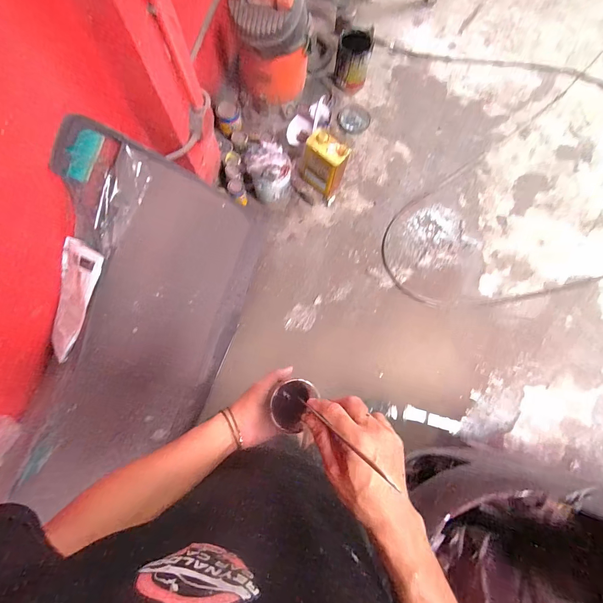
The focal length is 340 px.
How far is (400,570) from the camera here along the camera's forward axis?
1.057 feet

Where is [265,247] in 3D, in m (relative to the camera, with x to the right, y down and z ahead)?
(-0.158, -0.237, 1.470)

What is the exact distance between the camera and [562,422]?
130.0cm

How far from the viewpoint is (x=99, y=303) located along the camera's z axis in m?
0.966

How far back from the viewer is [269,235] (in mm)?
1484

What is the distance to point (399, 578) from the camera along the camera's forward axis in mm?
320

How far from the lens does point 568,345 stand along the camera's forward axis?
1353mm

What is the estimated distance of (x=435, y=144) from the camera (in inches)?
59.77

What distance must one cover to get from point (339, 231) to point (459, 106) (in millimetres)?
808

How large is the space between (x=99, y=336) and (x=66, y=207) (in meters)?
0.377

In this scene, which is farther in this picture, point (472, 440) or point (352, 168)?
point (352, 168)

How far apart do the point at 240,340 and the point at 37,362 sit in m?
0.683

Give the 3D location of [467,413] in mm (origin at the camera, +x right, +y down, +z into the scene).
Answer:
(662, 447, 1339)

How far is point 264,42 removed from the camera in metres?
1.158

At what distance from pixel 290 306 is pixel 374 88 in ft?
3.562

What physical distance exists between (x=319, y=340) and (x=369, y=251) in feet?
1.469

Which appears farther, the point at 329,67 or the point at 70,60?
the point at 329,67

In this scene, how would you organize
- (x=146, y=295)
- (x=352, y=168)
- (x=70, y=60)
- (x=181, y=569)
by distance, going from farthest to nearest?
1. (x=352, y=168)
2. (x=146, y=295)
3. (x=70, y=60)
4. (x=181, y=569)

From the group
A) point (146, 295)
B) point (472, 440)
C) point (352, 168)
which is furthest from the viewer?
point (352, 168)

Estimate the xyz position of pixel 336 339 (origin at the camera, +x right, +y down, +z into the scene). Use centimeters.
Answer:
(14.9, 16.4, 143.5)

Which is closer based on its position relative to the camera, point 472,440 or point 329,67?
point 472,440

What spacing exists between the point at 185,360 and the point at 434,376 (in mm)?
1001

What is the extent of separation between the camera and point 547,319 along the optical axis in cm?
138.8
